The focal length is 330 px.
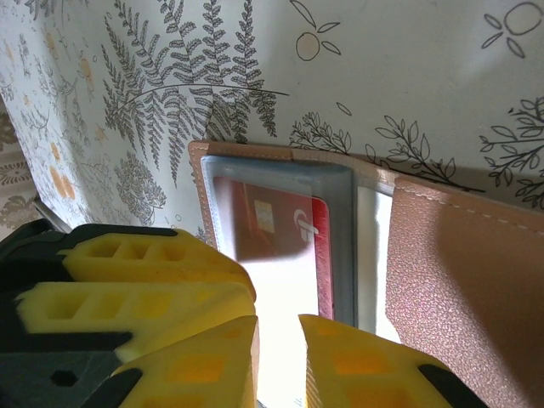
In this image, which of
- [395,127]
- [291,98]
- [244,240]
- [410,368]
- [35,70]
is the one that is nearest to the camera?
[410,368]

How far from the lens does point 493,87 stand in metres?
0.070

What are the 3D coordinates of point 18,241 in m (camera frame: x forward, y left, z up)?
(0.124, 0.097, -0.014)

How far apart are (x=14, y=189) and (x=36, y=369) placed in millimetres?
592

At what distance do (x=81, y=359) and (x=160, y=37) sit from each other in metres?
0.130

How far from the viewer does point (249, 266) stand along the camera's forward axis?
5.77 inches

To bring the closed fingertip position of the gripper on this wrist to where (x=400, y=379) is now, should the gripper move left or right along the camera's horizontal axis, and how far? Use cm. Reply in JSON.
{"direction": "right", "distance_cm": 2.1}

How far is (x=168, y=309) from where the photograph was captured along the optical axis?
0.304ft

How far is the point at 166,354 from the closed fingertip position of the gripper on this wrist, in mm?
34

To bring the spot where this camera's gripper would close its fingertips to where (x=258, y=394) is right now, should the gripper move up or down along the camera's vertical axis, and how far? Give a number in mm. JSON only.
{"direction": "down", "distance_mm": 84}

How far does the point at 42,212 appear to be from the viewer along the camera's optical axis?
1.782ft

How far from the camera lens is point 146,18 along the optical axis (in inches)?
5.83

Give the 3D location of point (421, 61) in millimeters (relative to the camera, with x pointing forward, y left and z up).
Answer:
(78, -35, 34)

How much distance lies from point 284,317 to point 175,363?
0.270 feet

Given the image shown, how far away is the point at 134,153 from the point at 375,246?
0.538ft

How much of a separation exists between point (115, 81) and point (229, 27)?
10.8 cm

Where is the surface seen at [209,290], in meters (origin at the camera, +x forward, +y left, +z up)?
(0.101, 0.020, -0.026)

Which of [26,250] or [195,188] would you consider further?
[195,188]

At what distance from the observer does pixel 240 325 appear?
0.082 metres

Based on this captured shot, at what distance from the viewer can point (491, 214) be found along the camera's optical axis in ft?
0.250

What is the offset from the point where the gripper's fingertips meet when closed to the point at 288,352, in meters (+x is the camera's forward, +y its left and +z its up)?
(0.064, -0.005, -0.035)

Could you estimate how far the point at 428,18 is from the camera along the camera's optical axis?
0.074 metres

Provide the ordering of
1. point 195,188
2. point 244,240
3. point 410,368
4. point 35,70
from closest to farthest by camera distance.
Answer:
point 410,368
point 244,240
point 195,188
point 35,70

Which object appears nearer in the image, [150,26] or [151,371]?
[151,371]

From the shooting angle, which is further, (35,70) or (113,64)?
(35,70)

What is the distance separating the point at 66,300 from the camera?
95mm

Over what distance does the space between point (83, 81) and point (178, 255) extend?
0.174 meters
